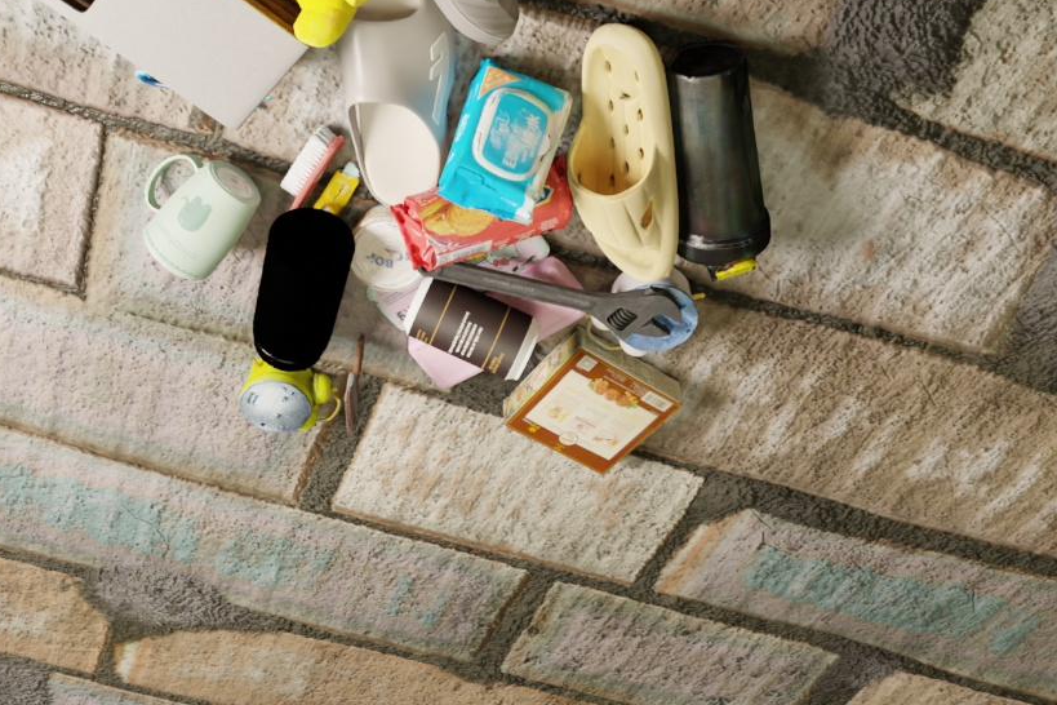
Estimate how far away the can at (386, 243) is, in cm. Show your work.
Edges: (386, 205), (386, 291)
True size across the view ≈ 8.8 cm
Size in the image = 291 - 205 = 86 px
Focal length ≈ 1180 px
Distance = focal length · true size / size in the image = 1180 · 8.8 / 86 = 120.7 cm
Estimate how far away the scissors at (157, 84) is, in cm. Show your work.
Edges: (134, 76), (267, 103)
True size across the view ≈ 12.8 cm
Size in the image = √((267 - 134)² + (103 - 76)²) = 136 px
Distance = focal length · true size / size in the image = 1180 · 12.8 / 136 = 111.1 cm
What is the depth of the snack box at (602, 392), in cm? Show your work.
Edges: (503, 413), (680, 387)
True size across the view ≈ 20.1 cm
Size in the image = √((680 - 503)² + (413 - 387)²) = 179 px
Distance = focal length · true size / size in the image = 1180 · 20.1 / 179 = 132.5 cm
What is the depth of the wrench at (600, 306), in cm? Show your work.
Edges: (428, 274), (692, 309)
True size across the view ≈ 26.7 cm
Size in the image = √((692 - 428)² + (309 - 274)²) = 266 px
Distance = focal length · true size / size in the image = 1180 · 26.7 / 266 = 118.4 cm
